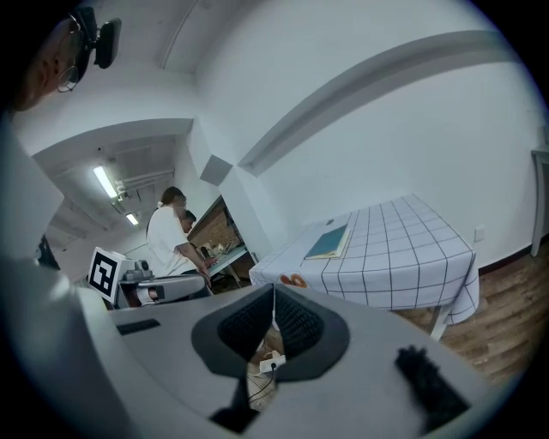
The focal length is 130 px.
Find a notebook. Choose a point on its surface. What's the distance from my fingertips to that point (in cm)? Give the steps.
Where the fingertips would meet: at (267, 279), depth ~ 10.7 cm
Notebook: at (328, 242), depth ~ 50.5 cm
Forward = object depth - fingertip depth = 50.5 - 10.7 = 39.8 cm
Right of the fingertips ~ 22.1 cm
Down from the fingertips ~ 4.5 cm
Straight-line distance = sqrt(forward**2 + right**2 + down**2) = sqrt(39.8**2 + 22.1**2 + 4.5**2) = 45.7 cm
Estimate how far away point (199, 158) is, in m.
1.056
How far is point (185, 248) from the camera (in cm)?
72.6
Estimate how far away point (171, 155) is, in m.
2.251
